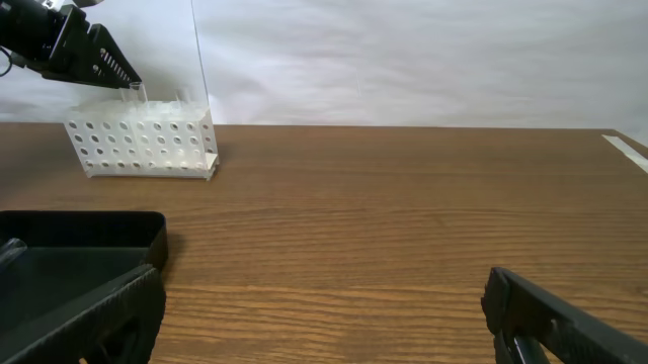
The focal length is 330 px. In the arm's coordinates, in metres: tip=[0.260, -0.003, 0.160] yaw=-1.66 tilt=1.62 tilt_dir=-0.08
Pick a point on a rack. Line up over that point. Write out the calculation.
Rack: at (142, 149)
Where the gripper would land: below the image
Offset right in the image ≈ -0.270 m
Offset up in the image ≈ 0.321 m
Image right, in the arm's axes = (cos(yaw), sin(yaw)) = (cos(-1.66), sin(-1.66)) = (-0.089, -0.996)
Image up, in the arm's axes = (-sin(yaw), cos(yaw)) = (0.996, -0.089)
Move = offset right * image right + offset up * image up = -0.270 * (-0.089, -0.996) + 0.321 * (0.996, -0.089) = (0.344, 0.240) m
Target = tip + move = (0.260, -0.003) + (0.344, 0.240) = (0.604, 0.237) m
Distance to move = sqrt(0.344^2 + 0.240^2) = 0.419 m
Already lined up (within 0.02 m)? 0.419 >= 0.02, so no
